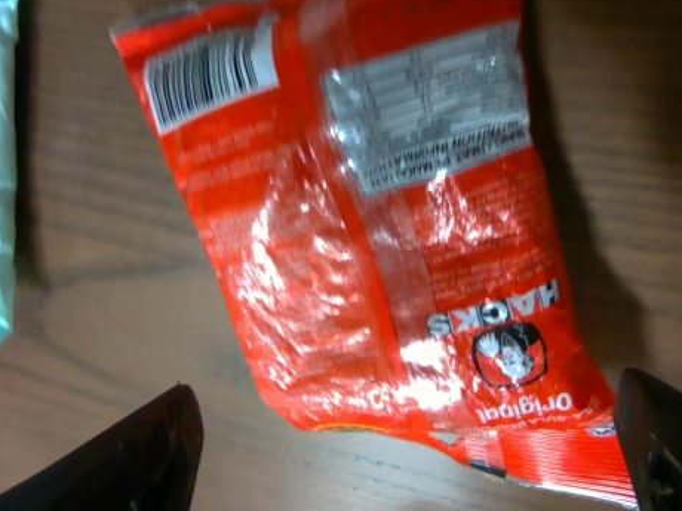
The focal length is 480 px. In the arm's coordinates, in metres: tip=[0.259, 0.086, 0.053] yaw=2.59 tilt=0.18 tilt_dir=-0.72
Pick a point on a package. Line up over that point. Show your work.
Package: pixel (332, 89)
Where the gripper would land: (417, 336)
Gap right in the image ~ -0.021 m
Gap up in the image ~ 0.059 m
Image right, in the arm's axes = (cos(yaw), sin(yaw)) = (cos(2.59), sin(2.59)) = (-0.852, 0.524)
Image up, in the arm's axes = (-sin(yaw), cos(yaw)) = (-0.524, -0.852)
Move = gap right * image right + gap up * image up = -0.021 * (-0.852, 0.524) + 0.059 * (-0.524, -0.852) = (-0.013, -0.061) m
Goal = tip + move = (0.259, 0.086) + (-0.013, -0.061) = (0.246, 0.025) m
Length of the move = sqrt((-0.013)**2 + (-0.061)**2) = 0.062 m
Lined up to begin with (within 0.02 m)? 0.062 >= 0.02, so no
